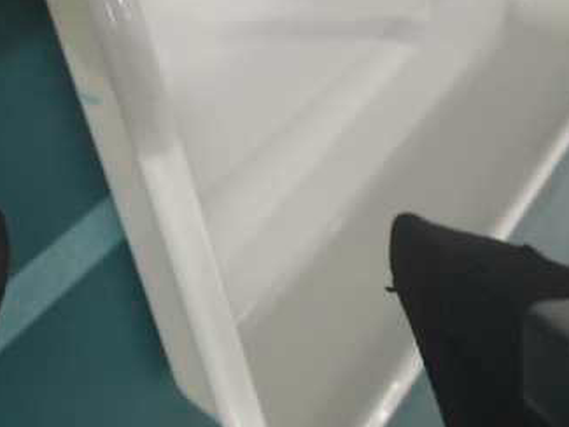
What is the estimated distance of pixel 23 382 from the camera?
230mm

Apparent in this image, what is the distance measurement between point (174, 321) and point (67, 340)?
0.02m

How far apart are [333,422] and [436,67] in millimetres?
142

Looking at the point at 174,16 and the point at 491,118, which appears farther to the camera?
the point at 491,118

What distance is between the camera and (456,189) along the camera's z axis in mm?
349

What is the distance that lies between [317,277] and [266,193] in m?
0.03

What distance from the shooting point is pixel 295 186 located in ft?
1.00

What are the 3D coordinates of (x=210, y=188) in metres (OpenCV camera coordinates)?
(-0.018, -0.006, 0.274)

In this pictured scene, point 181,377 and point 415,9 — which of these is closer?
point 181,377

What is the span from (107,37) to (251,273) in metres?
0.11

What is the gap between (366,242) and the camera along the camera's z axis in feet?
1.07

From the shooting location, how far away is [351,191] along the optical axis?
0.33m

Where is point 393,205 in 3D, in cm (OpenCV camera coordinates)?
(3.3, -0.2, 33.9)

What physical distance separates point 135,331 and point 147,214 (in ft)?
0.18

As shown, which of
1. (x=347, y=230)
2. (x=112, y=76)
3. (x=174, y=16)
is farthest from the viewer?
(x=347, y=230)

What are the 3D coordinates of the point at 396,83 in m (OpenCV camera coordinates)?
(0.035, -0.041, 0.348)

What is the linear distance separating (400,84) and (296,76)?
60 millimetres

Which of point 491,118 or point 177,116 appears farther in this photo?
point 491,118

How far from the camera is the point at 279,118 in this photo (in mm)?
296

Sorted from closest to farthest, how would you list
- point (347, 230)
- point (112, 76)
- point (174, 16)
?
point (112, 76)
point (174, 16)
point (347, 230)

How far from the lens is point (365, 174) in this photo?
1.103 ft

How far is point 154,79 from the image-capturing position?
198 millimetres

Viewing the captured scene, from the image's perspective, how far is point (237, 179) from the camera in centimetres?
28.3
